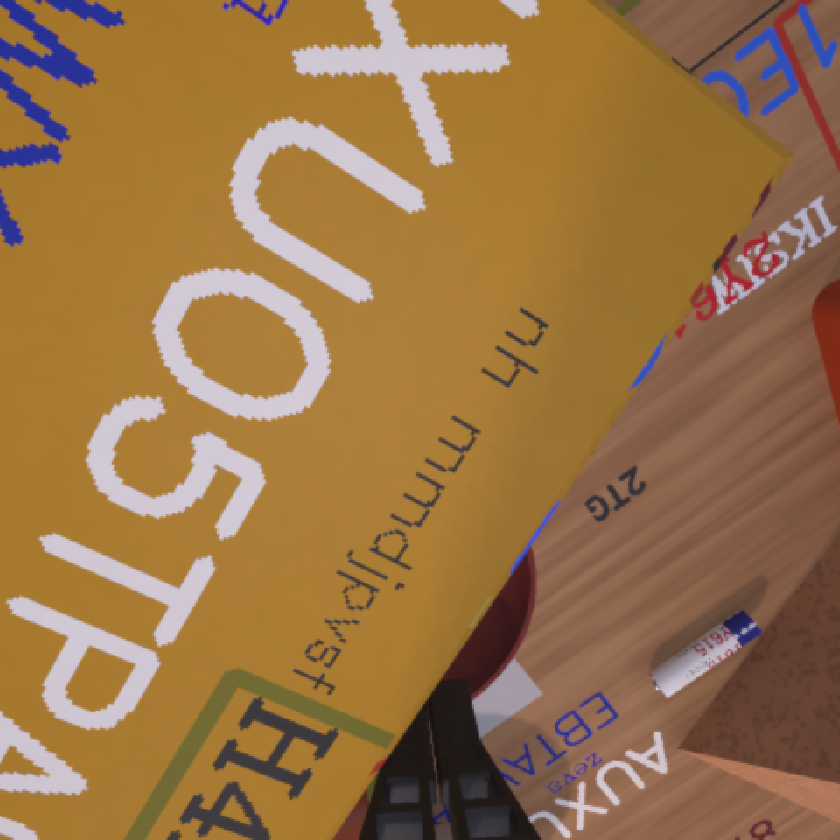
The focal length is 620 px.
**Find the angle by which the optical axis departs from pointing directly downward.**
17°

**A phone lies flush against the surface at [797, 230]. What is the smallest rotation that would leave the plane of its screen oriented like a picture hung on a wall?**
90°

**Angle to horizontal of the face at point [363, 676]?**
0°

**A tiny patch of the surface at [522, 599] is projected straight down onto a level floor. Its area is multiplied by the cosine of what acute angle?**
80°

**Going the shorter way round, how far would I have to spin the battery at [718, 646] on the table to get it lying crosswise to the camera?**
36°

